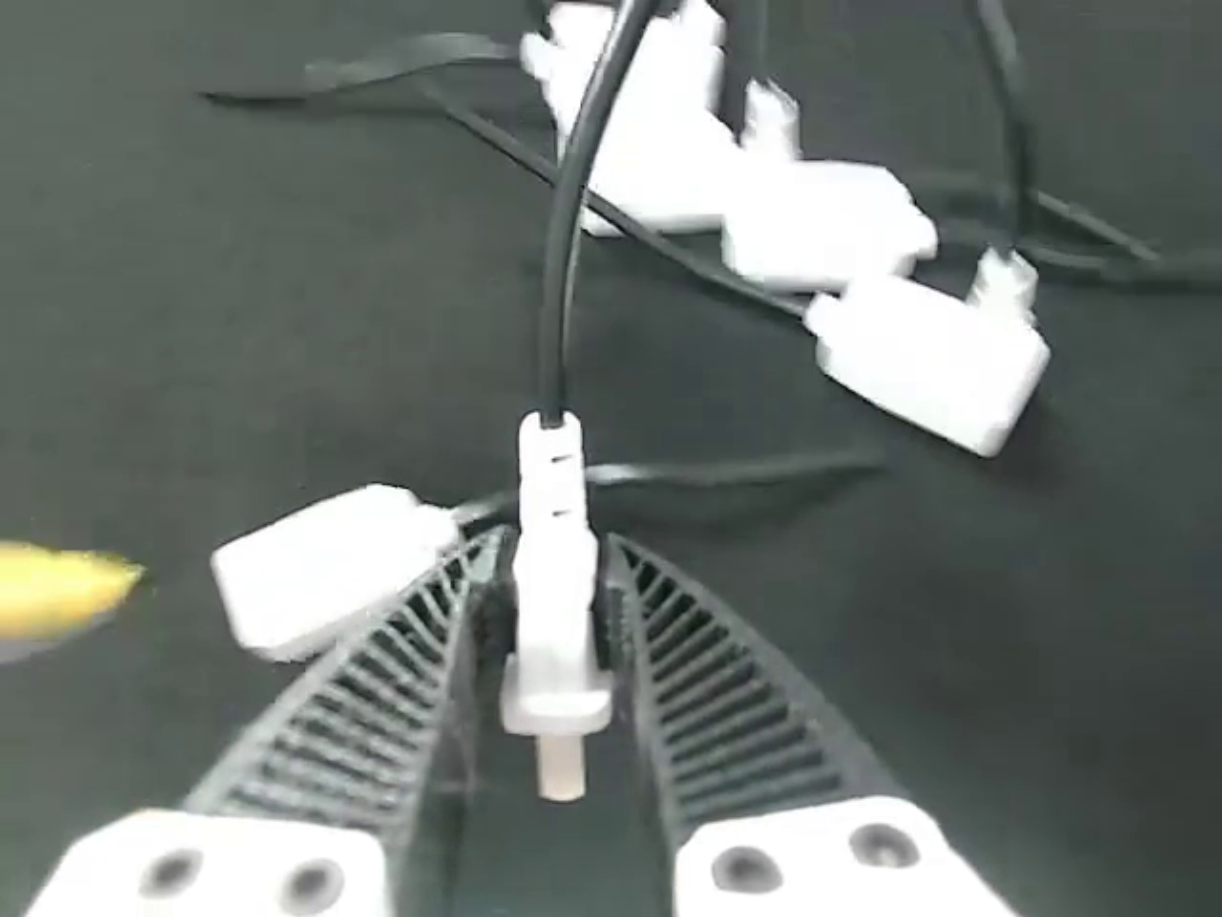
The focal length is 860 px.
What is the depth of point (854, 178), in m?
0.270
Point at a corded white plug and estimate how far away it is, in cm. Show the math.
Position in the image: (951, 363)
Edges: (916, 283), (948, 438)
Apparent size = sqrt((948 - 916)**2 + (438 - 283)**2) = 158 px
True size ~ 4.4 cm
Depth = focal length * true size / apparent size = 860 * 4.4 / 158 = 23.9 cm
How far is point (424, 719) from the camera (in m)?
0.093
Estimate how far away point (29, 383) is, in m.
0.282
